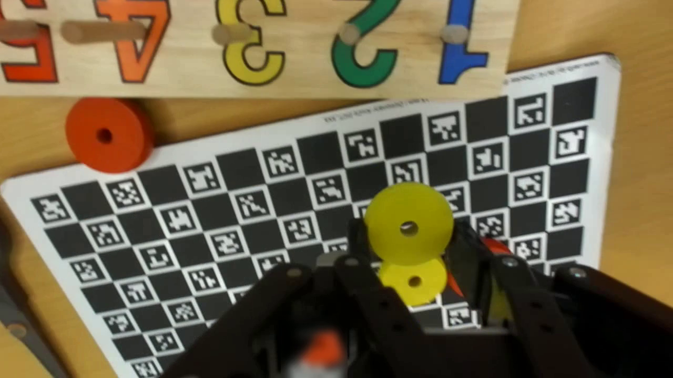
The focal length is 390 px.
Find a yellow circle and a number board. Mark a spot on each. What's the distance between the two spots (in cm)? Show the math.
Yellow circle: pixel (407, 209), depth ≈ 15.4 cm
Number board: pixel (310, 63), depth ≈ 15.7 cm
Difference across the image ≈ 7.1 cm
Depth difference = 15.7 − 15.4 = 0.3 cm
Distance = √(difference across the image² + depth difference²) = √(7.1² + 0.3²) = 7.1 cm
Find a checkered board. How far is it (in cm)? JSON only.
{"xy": [273, 189], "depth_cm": 19.3}
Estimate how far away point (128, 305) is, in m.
0.223
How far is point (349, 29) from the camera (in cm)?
14.9
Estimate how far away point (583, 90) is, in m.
0.176
